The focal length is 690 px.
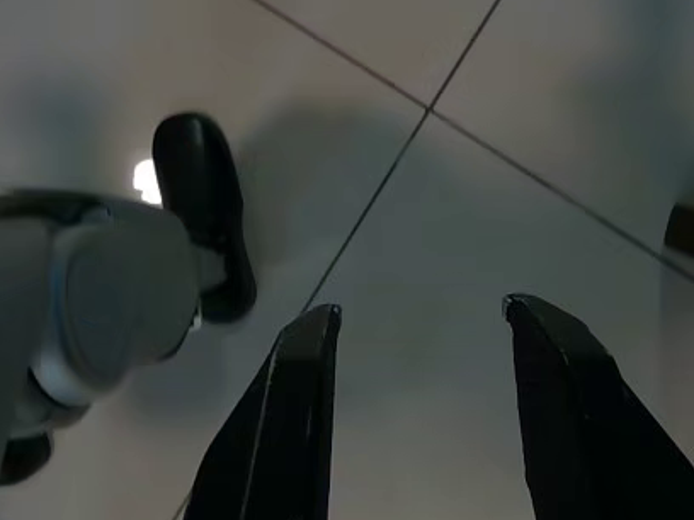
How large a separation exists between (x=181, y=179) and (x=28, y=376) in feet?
1.27

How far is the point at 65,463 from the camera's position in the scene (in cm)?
69.8

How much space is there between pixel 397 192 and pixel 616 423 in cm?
57.5

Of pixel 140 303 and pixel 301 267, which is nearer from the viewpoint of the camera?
pixel 140 303

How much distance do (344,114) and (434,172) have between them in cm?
10.1

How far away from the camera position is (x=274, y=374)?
0.286 ft

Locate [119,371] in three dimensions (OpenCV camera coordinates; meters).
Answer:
(-0.096, 0.047, 0.296)

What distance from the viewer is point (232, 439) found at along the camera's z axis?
79mm

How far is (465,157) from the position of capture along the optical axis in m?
0.64

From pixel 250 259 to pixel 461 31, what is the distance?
11.44 inches

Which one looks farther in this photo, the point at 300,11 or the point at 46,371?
the point at 300,11

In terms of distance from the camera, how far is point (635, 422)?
0.253 feet

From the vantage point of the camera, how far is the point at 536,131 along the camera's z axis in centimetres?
63.5

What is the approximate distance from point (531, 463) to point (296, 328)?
0.04m

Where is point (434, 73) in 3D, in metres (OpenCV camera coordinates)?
(0.081, -0.173, 0.620)

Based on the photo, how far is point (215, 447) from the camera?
0.257ft

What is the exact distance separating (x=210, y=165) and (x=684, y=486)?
0.58 m

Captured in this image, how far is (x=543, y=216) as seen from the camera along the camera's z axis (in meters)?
0.65

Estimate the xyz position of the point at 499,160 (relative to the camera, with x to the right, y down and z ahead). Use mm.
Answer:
(145, -95, 641)

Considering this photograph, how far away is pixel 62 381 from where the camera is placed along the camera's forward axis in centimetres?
26.4

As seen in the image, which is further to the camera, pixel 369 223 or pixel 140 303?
pixel 369 223
